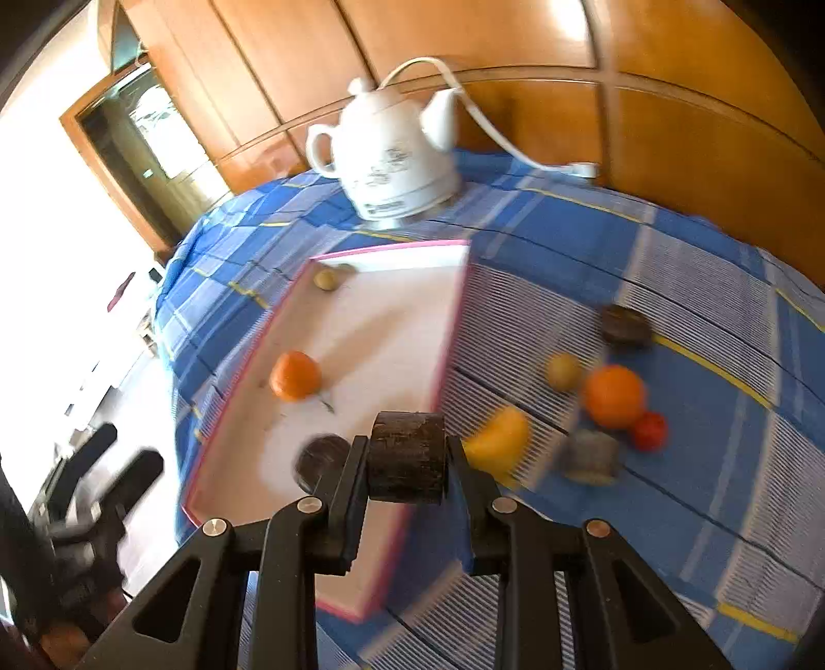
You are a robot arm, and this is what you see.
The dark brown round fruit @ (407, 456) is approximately 27 mm in width.
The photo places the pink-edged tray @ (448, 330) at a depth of 218 mm.
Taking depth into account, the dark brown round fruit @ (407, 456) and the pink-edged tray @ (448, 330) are 129 mm apart.
